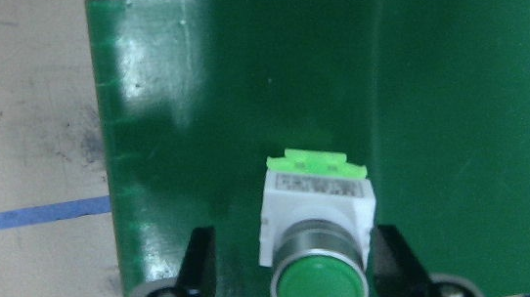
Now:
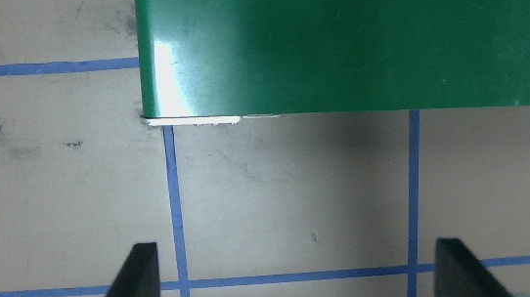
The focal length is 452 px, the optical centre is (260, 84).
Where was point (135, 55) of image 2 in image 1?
[101, 193]
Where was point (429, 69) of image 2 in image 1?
out of view
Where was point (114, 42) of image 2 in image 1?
[64, 176]
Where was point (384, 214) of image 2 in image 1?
out of view
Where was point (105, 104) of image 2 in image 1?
[53, 274]
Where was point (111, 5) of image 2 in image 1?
[54, 115]
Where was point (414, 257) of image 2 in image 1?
out of view
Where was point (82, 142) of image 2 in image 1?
out of view
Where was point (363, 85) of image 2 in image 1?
[515, 254]
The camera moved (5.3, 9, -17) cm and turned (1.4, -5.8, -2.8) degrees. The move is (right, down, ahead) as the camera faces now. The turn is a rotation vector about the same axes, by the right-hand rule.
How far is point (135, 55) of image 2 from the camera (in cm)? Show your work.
Match in image 1: (101, 193)
Lens distortion: small
With the camera's turn undone = (101, 193) rotated by (-1.4, 5.8, 2.8) degrees = (145, 195)
Shift in y = 195 − 55 = 140 px
Pixels from centre = 195 − 84 = 111 px
Depth = (focal length × move down − pixels from centre × move ahead) / shift = (452 × 9 − 111 × (-17)) / 140 = (4068 − (-1887)) / 140 = 5955 / 140 = 42.5 cm
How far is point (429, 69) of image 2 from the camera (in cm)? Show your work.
Match in image 1: out of view, so can't triangulate
Depth by eye ≈ 36.5 cm
